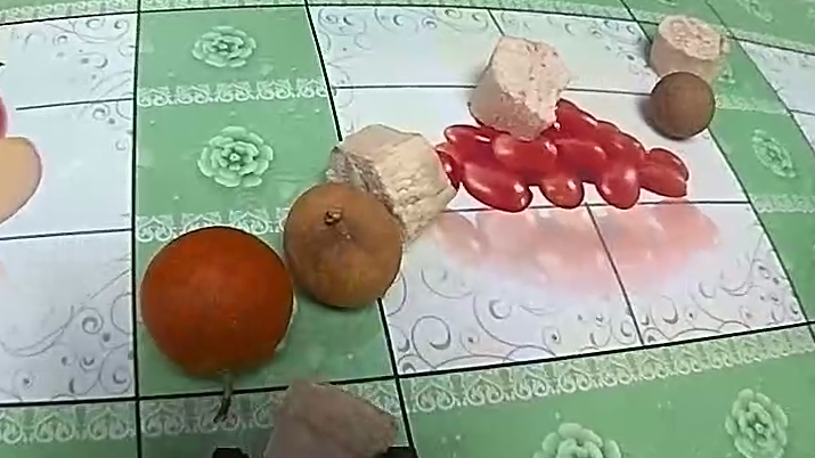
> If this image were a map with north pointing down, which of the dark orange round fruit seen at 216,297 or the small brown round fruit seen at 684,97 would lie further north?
The dark orange round fruit
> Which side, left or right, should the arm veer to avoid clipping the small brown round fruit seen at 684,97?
Left
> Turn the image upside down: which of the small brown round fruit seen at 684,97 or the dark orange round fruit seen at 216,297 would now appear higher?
The dark orange round fruit
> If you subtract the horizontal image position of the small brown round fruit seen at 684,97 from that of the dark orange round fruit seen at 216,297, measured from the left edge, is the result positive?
No
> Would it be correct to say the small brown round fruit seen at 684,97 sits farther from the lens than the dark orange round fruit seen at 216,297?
Yes
